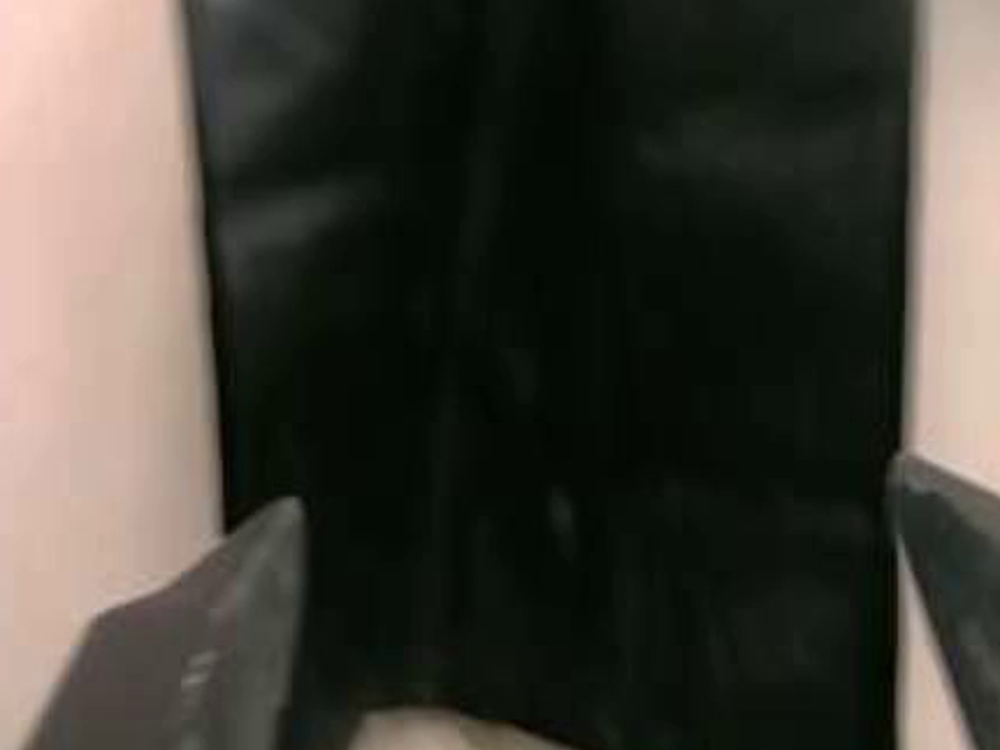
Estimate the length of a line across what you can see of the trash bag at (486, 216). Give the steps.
Real span ≈ 21.1 cm
Opposite edges: (204, 207), (906, 230)
Apparent span = √((906 - 204)² + (230 - 207)²) = 702 px
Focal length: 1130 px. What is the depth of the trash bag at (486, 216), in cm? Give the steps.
Depth = focal length · real span / apparent span = 1130 · 21.1 / 702 = 34.0 cm
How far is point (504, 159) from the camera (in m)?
0.387
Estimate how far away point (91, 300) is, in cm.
50.5
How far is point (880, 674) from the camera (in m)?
0.347
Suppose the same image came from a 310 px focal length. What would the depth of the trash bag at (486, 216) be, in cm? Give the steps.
Depth = focal length · real span / apparent span = 310 · 21.1 / 702 = 9.3 cm
